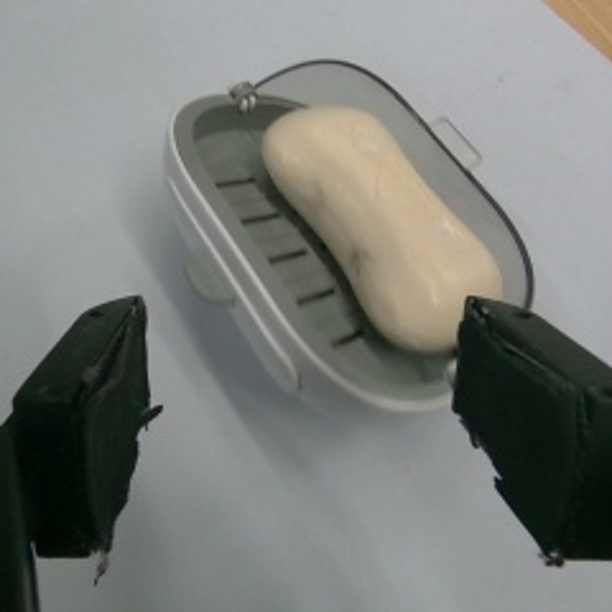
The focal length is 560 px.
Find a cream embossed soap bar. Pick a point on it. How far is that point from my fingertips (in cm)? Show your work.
Where the fingertips would meet: pixel (300, 337), depth ≈ 11.2 cm
Cream embossed soap bar: pixel (414, 258), depth ≈ 16.3 cm
Forward = object depth − fingertip depth = 16.3 − 11.2 = 5.1 cm
Right of the fingertips ≈ 3.8 cm
Down from the fingertips ≈ -2.0 cm
Total distance = √(forward² + right² + down²) = √(5.1² + 3.8² + (-2.0)²) = 6.7 cm
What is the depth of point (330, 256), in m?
0.18
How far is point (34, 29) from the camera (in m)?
0.27
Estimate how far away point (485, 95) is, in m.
0.26
